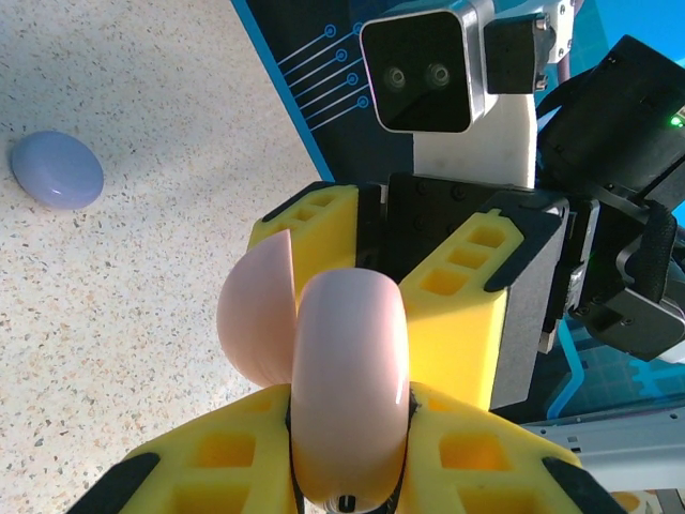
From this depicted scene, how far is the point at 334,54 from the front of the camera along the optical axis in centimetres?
61.7

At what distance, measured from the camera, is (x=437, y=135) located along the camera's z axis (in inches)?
6.51

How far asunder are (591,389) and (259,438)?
811 mm

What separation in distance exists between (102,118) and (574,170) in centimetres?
31.7

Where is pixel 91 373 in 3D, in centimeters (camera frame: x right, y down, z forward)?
(-14.7, 6.8, 24.2)

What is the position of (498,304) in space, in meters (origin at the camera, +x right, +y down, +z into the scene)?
(0.037, 0.012, 0.100)

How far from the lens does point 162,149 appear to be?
35.5cm

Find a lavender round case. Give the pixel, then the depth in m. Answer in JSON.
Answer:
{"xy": [57, 169], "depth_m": 0.244}

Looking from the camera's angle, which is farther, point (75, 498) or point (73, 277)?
point (73, 277)

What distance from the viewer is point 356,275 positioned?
7.6 cm

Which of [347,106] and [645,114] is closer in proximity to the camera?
[645,114]

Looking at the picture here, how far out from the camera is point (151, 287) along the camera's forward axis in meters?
0.299

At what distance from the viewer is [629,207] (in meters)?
0.195

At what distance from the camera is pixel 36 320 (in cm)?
22.6

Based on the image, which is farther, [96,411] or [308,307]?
[96,411]

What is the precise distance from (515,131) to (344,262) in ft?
0.261

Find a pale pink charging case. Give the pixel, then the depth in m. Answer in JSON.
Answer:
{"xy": [351, 375], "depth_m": 0.065}

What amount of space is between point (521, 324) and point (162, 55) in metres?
0.416

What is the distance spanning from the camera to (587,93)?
185 millimetres
